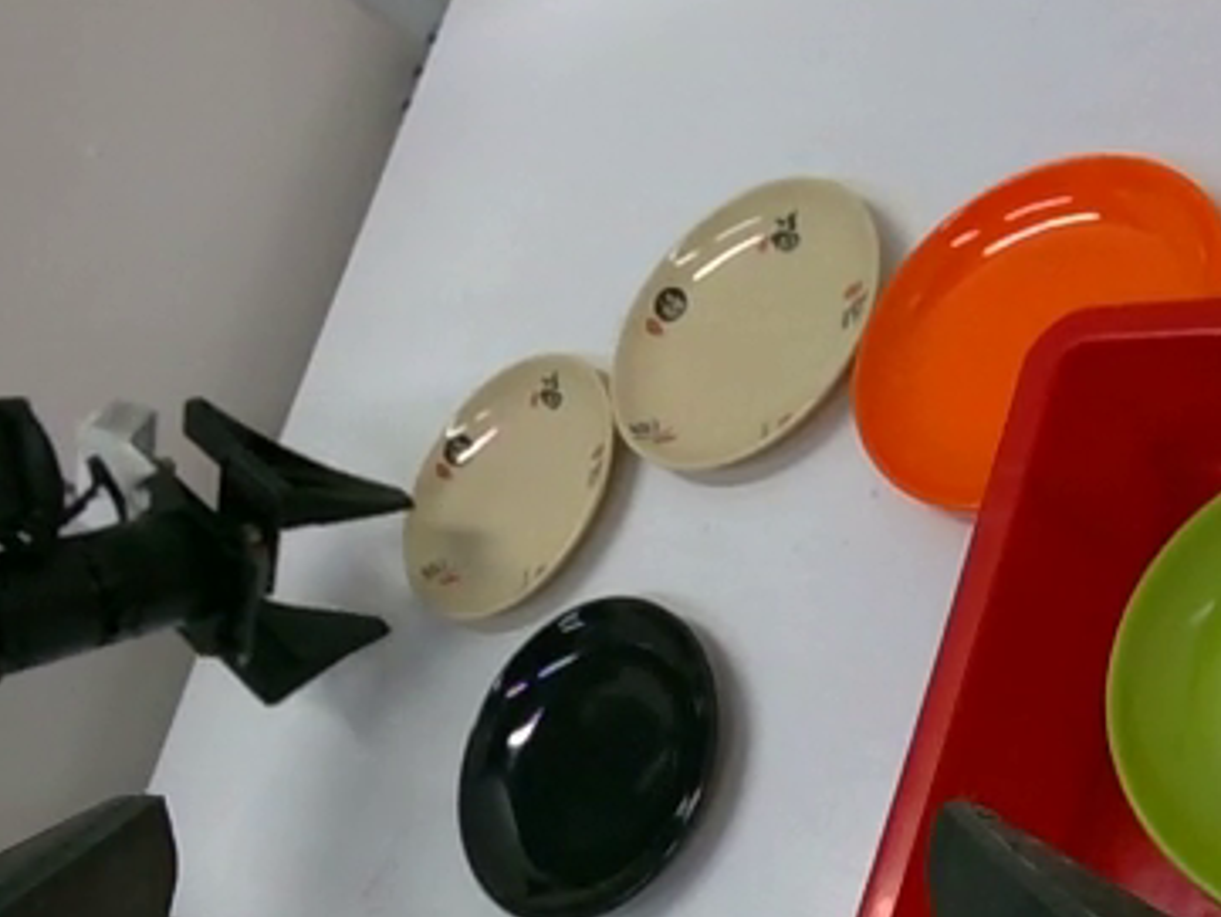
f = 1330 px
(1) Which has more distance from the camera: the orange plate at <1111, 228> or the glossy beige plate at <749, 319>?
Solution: The glossy beige plate.
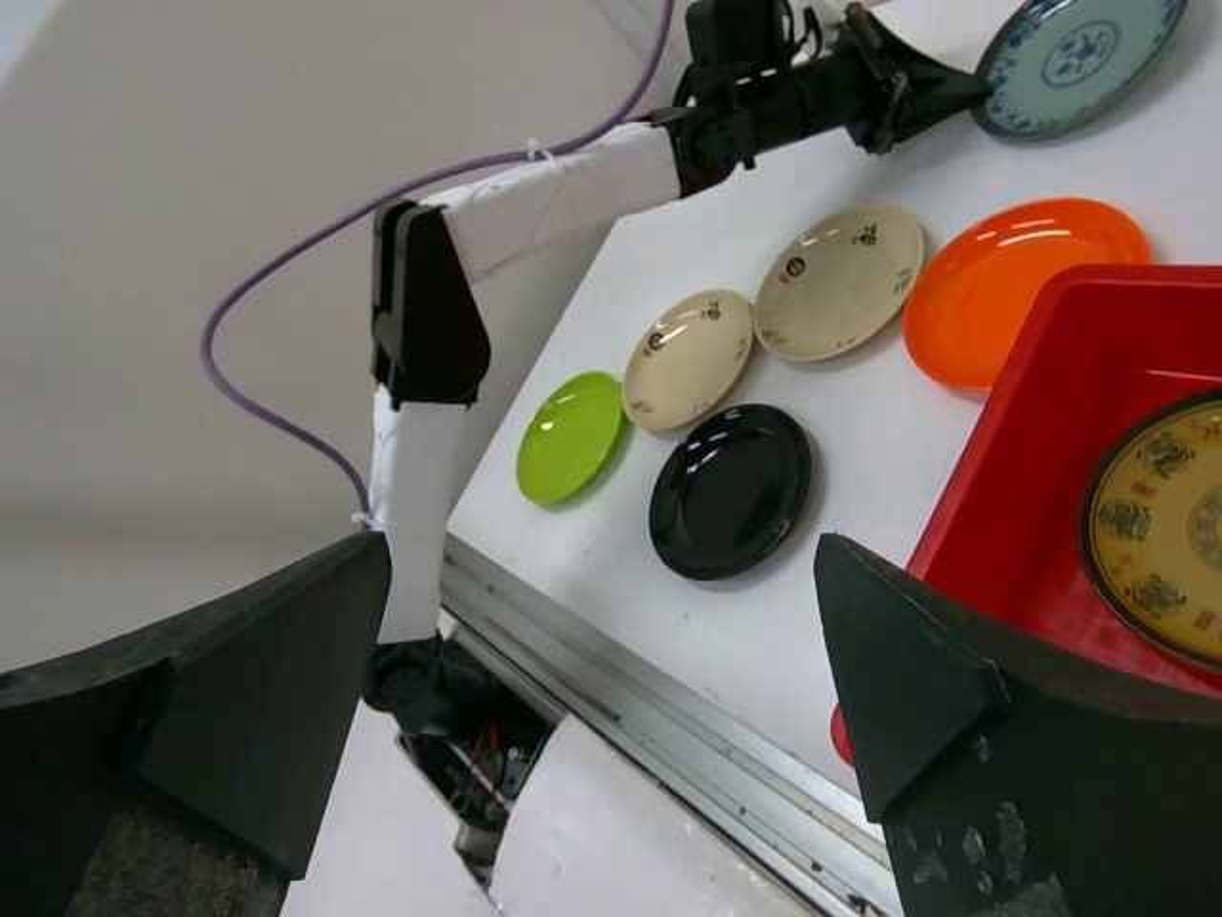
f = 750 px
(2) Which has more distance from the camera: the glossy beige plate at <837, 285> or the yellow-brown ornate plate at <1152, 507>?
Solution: The glossy beige plate.
